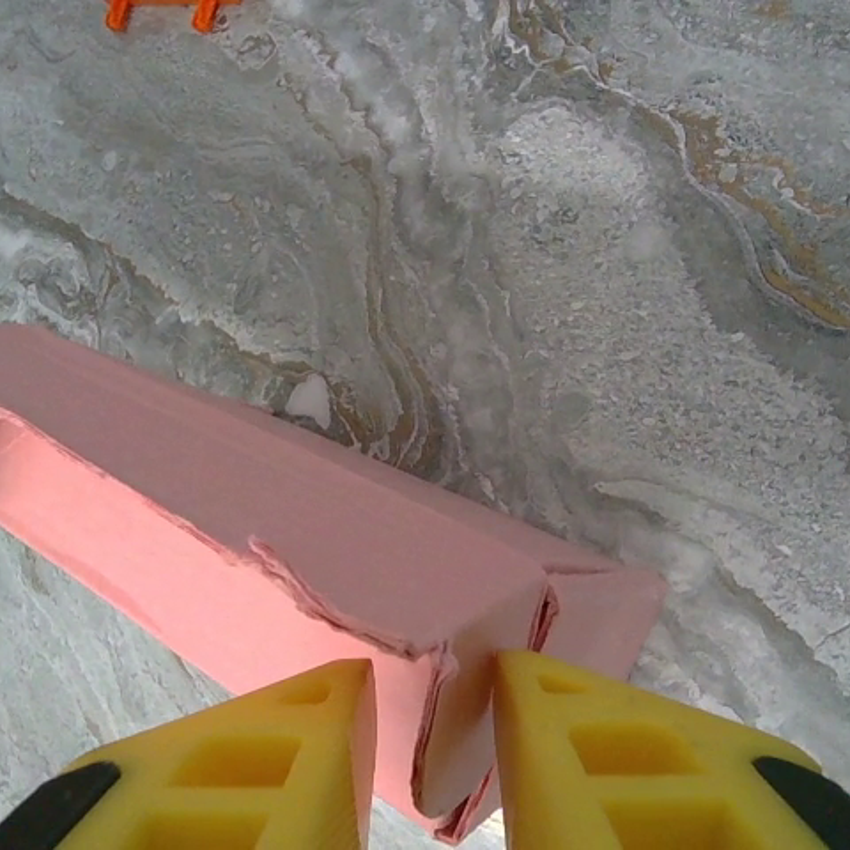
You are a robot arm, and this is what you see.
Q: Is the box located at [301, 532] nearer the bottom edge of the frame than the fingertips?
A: no
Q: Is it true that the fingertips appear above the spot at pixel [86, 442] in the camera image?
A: no
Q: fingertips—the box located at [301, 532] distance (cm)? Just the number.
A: 2.9
